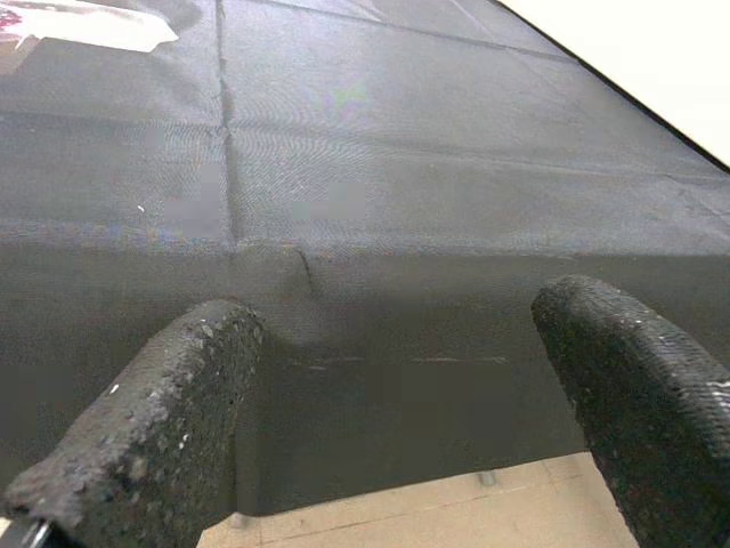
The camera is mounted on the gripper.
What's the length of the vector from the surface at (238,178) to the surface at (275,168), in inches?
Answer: 0.7in
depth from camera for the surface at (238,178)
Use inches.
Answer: 7.2in
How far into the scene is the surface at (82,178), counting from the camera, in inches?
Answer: 6.3in
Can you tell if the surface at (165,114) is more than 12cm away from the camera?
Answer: Yes
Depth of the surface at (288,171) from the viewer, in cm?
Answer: 19.4cm
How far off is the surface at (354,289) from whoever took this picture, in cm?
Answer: 16.3cm
